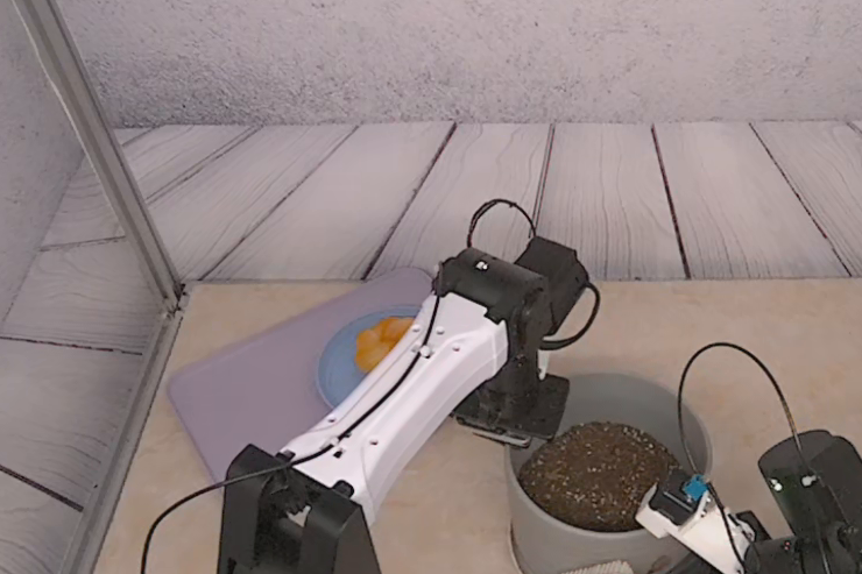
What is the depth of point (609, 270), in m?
1.258
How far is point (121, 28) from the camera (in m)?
0.987
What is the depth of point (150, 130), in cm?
108.3
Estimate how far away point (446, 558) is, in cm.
97.9
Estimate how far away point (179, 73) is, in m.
1.029
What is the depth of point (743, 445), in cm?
106.6
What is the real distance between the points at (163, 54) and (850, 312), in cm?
92.8
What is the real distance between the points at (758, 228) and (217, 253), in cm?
75.3
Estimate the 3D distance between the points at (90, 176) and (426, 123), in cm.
41.9
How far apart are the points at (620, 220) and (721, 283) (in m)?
0.185
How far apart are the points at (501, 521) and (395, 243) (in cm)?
44.3
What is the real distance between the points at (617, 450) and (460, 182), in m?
0.422
